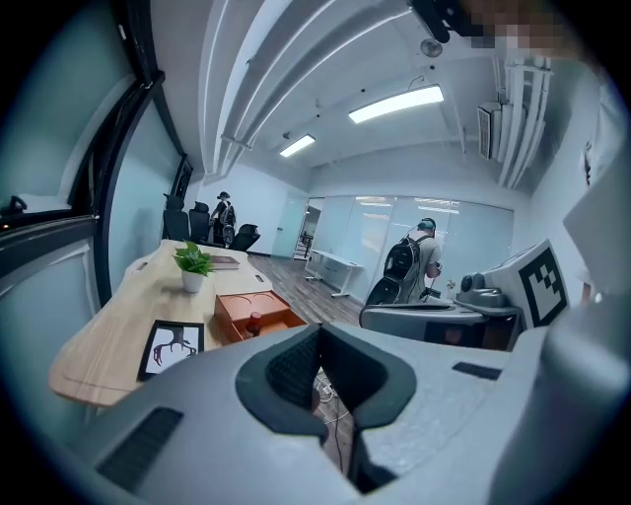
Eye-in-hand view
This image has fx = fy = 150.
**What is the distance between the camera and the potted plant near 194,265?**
0.49 metres

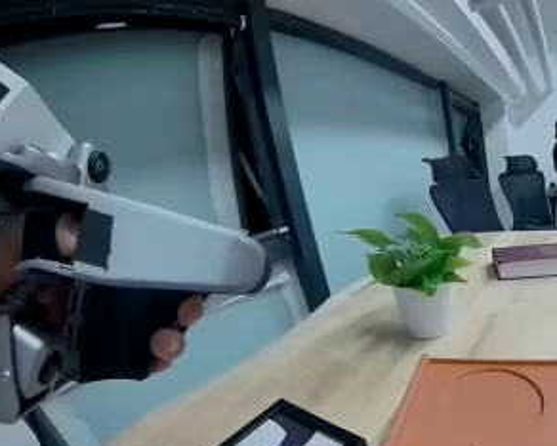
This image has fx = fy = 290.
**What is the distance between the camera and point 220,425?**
0.35 metres

